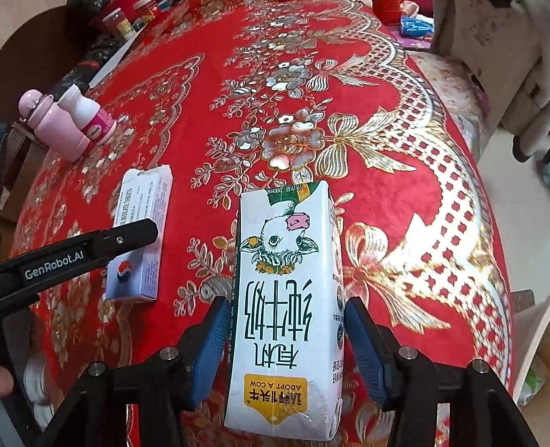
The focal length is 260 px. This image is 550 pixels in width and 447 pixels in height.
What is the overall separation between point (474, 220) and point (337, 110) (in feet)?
0.454

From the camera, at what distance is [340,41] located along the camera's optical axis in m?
0.257

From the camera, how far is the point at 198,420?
12.5 centimetres

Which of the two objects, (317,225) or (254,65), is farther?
(254,65)

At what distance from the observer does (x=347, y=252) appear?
5.79 inches

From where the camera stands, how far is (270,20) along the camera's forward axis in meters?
0.355

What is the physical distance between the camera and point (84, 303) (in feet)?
0.656

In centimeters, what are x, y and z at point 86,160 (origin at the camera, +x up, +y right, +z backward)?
(10.7, -30.8, -33.1)

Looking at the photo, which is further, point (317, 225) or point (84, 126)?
point (84, 126)

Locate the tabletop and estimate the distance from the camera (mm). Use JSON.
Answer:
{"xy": [384, 141], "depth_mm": 173}

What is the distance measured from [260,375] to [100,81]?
36.37 inches

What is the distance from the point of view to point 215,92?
10.72 inches

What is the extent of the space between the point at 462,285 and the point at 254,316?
0.384ft

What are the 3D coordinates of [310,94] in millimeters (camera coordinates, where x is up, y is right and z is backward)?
(122, 32, -220)

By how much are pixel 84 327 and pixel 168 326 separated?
11.9 centimetres

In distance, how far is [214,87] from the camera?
280mm

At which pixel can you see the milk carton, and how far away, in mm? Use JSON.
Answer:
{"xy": [287, 313], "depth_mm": 100}

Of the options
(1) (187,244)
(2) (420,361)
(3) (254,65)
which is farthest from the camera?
(3) (254,65)

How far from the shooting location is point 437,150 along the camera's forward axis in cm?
15.7
